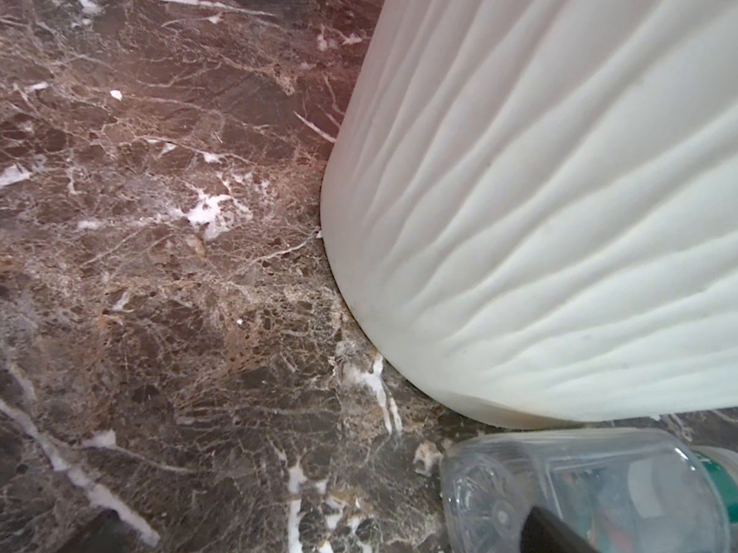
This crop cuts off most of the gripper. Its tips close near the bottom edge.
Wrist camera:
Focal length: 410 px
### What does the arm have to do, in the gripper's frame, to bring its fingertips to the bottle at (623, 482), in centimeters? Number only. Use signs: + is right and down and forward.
(+12, +5, +5)

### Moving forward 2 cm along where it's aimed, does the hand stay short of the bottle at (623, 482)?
Yes

